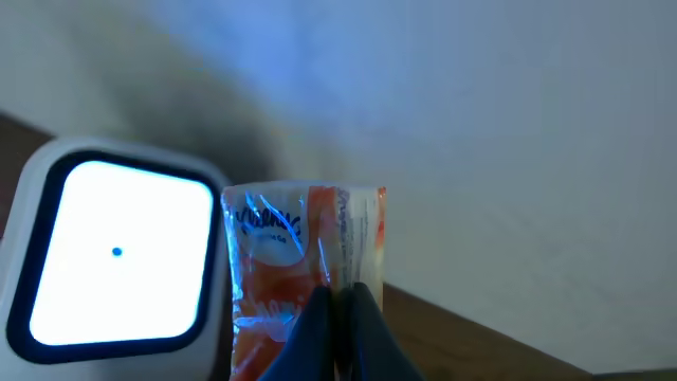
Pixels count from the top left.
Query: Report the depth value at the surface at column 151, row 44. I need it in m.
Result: Around 0.169 meters.
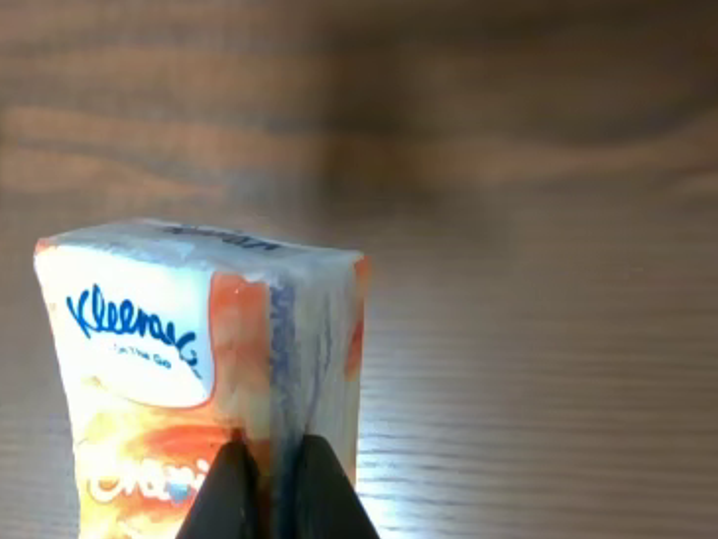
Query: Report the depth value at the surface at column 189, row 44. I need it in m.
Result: Around 0.206 meters.
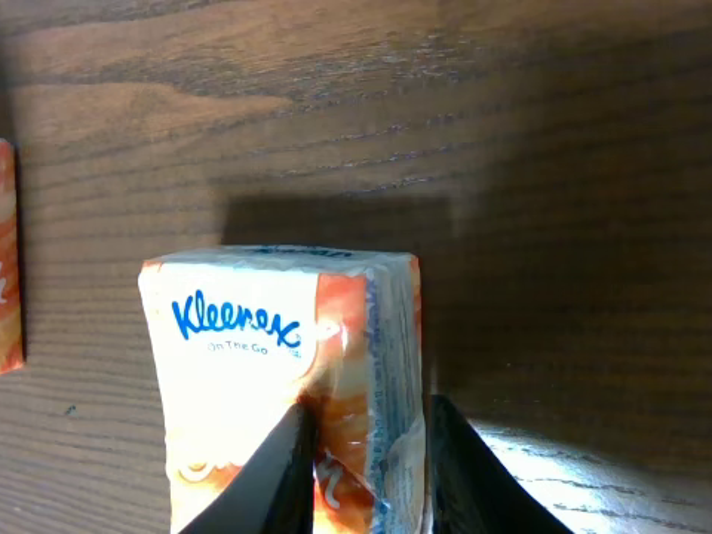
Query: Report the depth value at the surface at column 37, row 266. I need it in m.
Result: Around 0.149 meters.
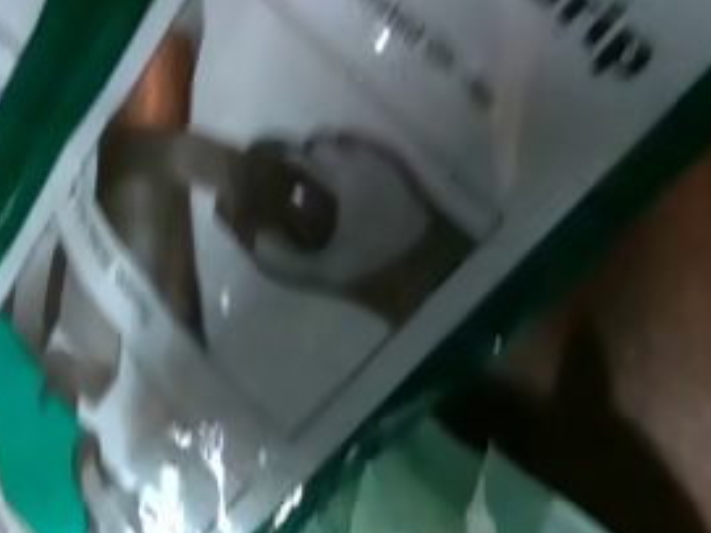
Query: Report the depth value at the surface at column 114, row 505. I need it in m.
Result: Around 0.121 meters.
